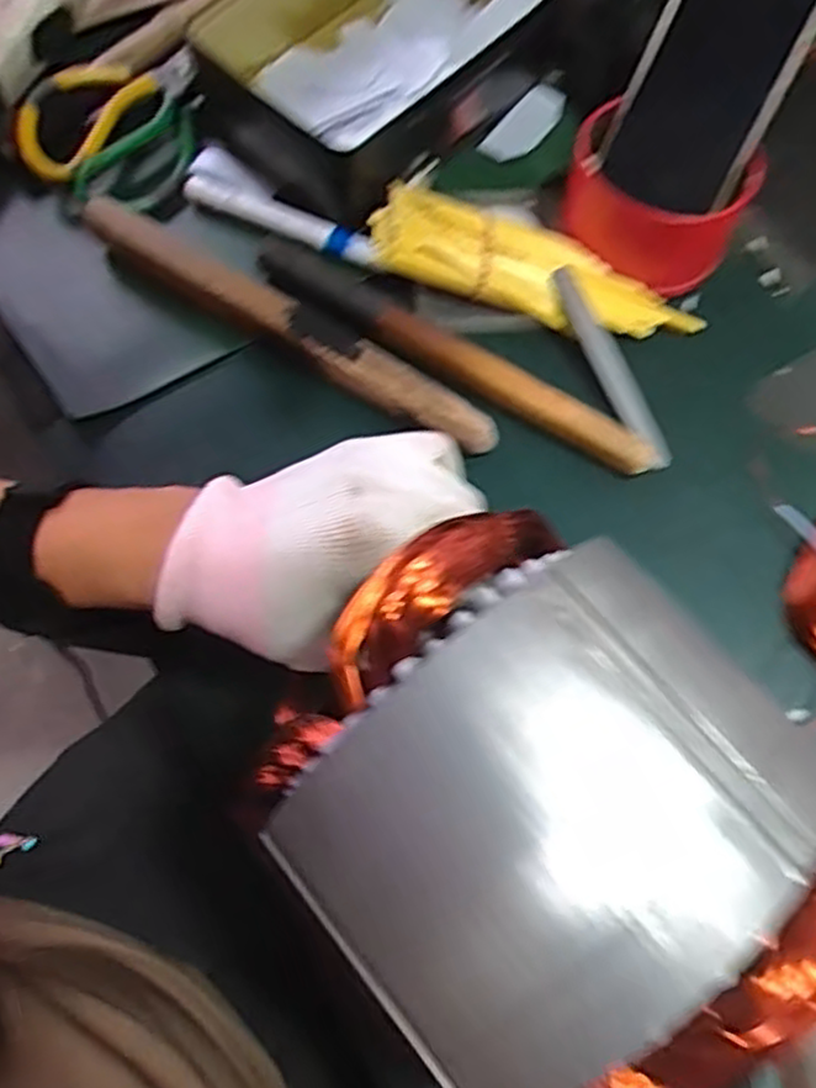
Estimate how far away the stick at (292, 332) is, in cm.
45.9
